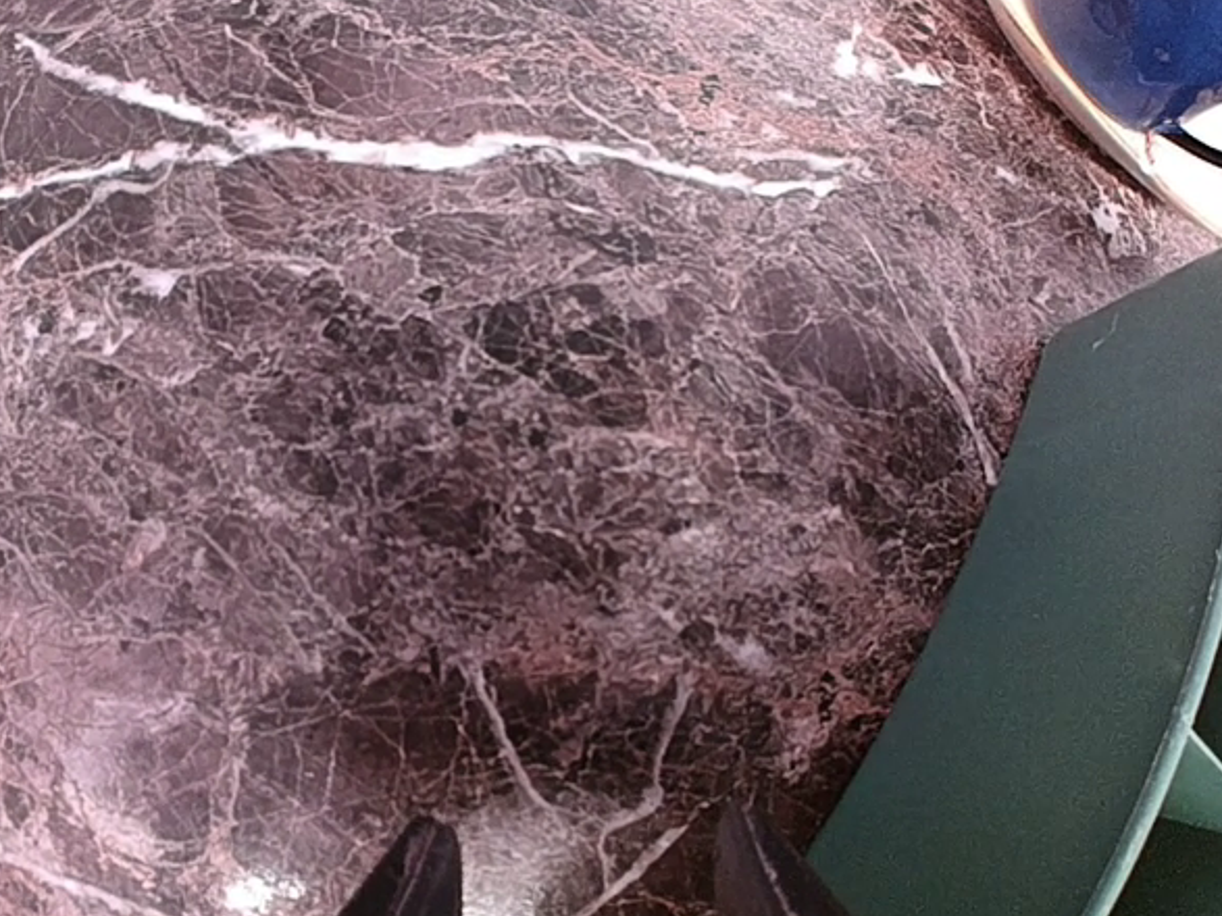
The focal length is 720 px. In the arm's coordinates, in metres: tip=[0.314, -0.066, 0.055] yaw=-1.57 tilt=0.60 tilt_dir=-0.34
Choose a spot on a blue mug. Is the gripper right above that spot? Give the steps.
Blue mug: at (1110, 32)
Going straight down, the gripper lands at: (531, 759)
Error right in the picture ≈ 0.185 m
Error up in the picture ≈ 0.202 m
Picture right, in the arm's axes = (cos(yaw), sin(yaw)) = (cos(-1.57), sin(-1.57)) = (0.001, -1.000)
Picture up, in the arm's axes = (-sin(yaw), cos(yaw)) = (1.000, 0.001)
Move = error right · picture right + error up · picture up = 0.185 · (0.001, -1.000) + 0.202 · (1.000, 0.001) = (0.202, -0.185) m
Goal = tip + move = (0.314, -0.066) + (0.202, -0.185) = (0.516, -0.251) m
Distance to move = √(0.202² + (-0.185)²) = 0.274 m
Lined up (within 0.02 m)? 0.274 ≥ 0.02, so no
